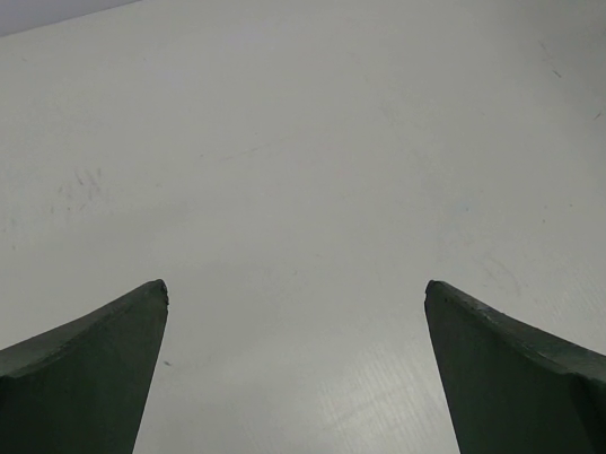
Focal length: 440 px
farther of point (132, 181) and point (81, 430) = Point (132, 181)
sensor-to-point (585, 421) distance = 0.066 m
point (22, 130) depth from viewpoint = 0.458 m
point (396, 282) to point (528, 119) dist = 0.250 m
real distance point (110, 133) to point (81, 430) = 0.424 m
depth of point (110, 133) = 0.460 m
